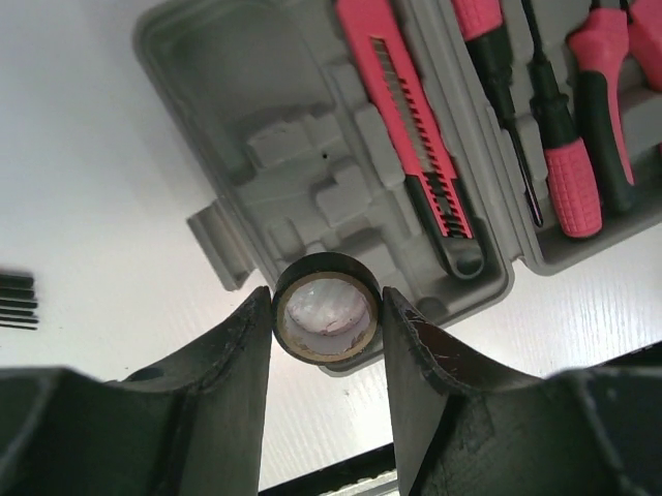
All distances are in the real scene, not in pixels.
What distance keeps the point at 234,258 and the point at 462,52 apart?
0.476ft

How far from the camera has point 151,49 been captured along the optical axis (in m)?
0.174

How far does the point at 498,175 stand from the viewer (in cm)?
20.6

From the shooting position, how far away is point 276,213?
0.212m

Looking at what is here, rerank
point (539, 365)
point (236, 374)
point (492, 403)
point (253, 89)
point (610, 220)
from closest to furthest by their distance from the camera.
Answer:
point (492, 403)
point (236, 374)
point (253, 89)
point (610, 220)
point (539, 365)

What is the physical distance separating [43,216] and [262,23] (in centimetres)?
14.9

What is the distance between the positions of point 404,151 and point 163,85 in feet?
0.382

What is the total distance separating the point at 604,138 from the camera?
20.6 centimetres

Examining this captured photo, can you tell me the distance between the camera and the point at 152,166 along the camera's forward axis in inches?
8.16

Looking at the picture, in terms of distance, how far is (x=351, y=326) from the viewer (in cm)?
15.1

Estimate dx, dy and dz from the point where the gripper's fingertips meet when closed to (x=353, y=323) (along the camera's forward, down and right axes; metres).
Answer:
(0.002, 0.010, 0.009)

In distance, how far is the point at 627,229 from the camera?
0.221m

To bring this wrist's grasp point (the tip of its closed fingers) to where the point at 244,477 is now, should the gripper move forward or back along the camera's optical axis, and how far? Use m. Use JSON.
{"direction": "back", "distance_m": 0.060}

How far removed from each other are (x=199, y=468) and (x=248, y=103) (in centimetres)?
17.3

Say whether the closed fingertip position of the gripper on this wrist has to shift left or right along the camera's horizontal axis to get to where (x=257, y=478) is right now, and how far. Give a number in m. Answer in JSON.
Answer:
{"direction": "left", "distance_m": 0.018}

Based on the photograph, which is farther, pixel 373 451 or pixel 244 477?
pixel 373 451

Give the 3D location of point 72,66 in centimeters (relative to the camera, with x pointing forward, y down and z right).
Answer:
(18.9, -8.7, -12.4)

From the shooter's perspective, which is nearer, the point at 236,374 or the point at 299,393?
the point at 236,374

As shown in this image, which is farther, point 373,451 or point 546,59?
point 373,451

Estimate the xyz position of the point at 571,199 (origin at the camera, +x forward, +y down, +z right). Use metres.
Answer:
(0.215, -0.026, 0.128)

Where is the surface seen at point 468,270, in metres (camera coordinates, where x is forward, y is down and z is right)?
(0.222, 0.012, 0.074)

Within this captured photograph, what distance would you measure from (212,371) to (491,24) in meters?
0.192

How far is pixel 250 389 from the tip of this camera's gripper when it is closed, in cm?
5.9

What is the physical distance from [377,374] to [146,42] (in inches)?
8.76

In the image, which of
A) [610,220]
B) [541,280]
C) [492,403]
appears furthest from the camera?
[541,280]

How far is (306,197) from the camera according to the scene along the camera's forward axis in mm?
210

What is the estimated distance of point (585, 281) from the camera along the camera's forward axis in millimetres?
259
